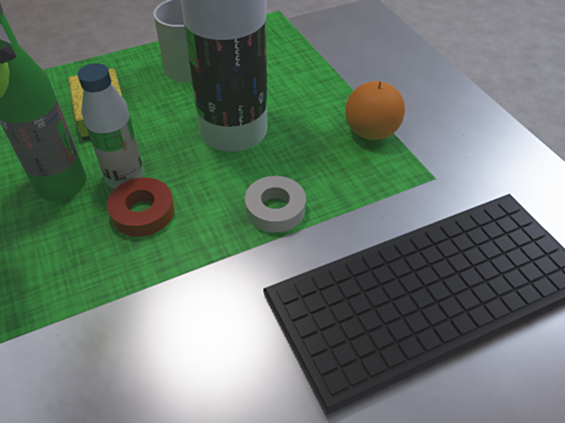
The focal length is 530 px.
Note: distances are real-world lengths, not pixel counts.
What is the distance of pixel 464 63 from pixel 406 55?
1.476 metres

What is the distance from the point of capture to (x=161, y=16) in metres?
0.720

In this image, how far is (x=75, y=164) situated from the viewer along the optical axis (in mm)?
585

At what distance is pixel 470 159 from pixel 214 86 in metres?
0.320

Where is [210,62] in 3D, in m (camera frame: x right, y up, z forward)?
(-0.076, 0.158, 0.557)

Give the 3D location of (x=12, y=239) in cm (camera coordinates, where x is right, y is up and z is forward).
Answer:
(-29.0, -3.0, 56.1)

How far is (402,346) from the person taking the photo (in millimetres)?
471

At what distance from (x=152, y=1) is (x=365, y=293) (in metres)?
2.277

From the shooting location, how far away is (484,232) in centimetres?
55.9

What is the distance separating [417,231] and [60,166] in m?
0.388

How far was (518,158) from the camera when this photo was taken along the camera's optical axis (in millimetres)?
652

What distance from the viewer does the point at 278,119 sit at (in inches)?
27.28

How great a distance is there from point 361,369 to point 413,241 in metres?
0.153

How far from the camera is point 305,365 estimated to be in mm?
461

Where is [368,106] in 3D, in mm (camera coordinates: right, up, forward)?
(100, 123, 621)

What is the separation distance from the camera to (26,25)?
2275mm

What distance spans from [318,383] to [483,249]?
223 millimetres

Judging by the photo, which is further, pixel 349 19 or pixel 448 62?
pixel 349 19

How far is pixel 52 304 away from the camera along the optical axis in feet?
1.675
